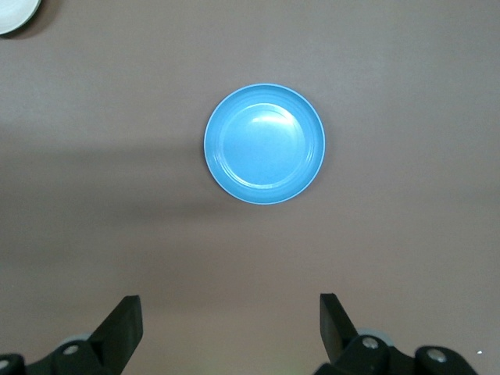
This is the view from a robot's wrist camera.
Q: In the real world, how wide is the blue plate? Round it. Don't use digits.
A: Twenty centimetres.
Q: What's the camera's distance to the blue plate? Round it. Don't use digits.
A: Fifty-one centimetres.
